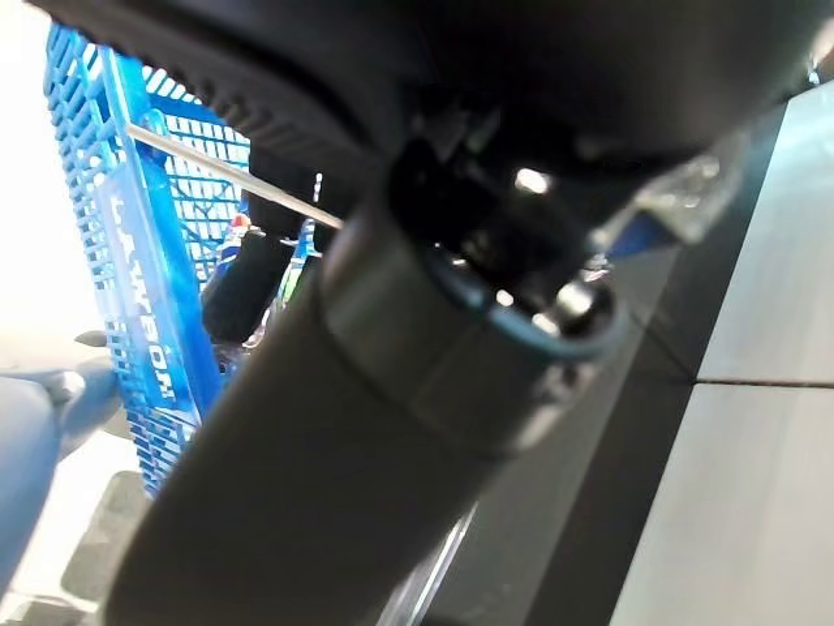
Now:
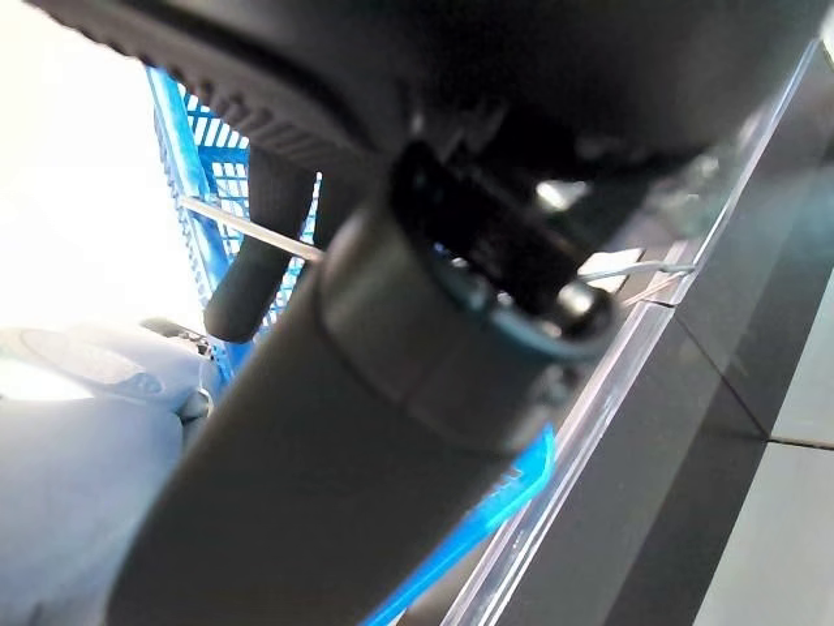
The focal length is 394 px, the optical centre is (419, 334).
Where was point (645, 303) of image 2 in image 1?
hidden
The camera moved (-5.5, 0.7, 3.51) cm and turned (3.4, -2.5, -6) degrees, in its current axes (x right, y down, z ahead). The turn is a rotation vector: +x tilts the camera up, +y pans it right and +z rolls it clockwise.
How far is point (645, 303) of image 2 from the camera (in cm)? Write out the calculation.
Same point in image 1: hidden, so can't triangulate
Depth ~ 58.4 cm
